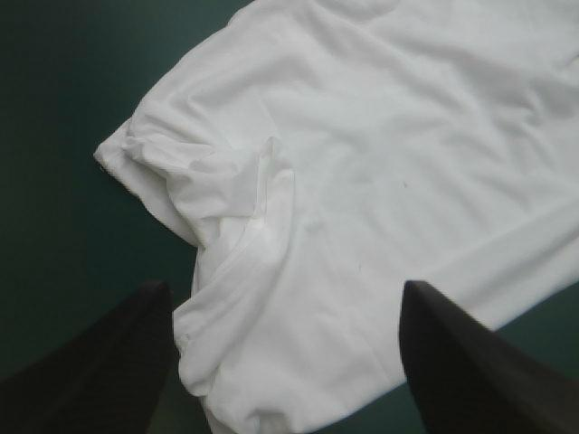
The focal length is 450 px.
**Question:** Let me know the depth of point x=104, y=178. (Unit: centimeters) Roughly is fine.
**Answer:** 34cm

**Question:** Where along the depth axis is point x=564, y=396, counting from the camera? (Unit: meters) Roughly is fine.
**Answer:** 0.07m

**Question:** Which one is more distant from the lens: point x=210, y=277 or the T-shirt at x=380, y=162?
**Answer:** The T-shirt at x=380, y=162

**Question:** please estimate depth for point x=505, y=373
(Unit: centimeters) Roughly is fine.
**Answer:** 7cm

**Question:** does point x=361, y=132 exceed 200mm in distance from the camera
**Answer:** Yes

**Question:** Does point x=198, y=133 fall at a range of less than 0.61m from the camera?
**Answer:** Yes

